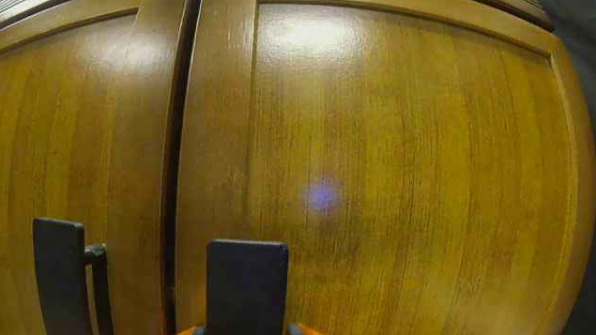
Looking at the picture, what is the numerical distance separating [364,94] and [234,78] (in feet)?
0.201

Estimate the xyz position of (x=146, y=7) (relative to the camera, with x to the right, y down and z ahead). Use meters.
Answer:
(-0.081, -0.111, 0.137)

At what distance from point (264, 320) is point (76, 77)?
6.88 inches

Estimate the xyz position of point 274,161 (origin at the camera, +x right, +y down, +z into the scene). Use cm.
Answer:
(-1.0, -0.3, 13.1)

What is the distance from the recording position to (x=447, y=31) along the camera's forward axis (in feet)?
0.475

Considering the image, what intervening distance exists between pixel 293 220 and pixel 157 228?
6.0cm

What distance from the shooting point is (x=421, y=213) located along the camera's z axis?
131 millimetres

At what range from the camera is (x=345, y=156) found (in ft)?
0.436

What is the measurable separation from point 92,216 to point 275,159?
0.096 metres

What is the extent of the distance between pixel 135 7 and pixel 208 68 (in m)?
0.078

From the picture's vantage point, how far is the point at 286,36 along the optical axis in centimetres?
13.9

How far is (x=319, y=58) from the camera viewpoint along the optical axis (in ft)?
0.444

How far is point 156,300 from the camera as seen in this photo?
0.111 metres

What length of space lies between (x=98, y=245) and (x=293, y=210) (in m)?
0.095

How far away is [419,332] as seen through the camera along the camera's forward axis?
0.119m

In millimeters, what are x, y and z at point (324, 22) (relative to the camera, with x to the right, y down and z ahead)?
(17, -88, 143)

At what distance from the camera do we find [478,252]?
13.0 centimetres

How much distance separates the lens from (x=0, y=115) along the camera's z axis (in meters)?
0.126
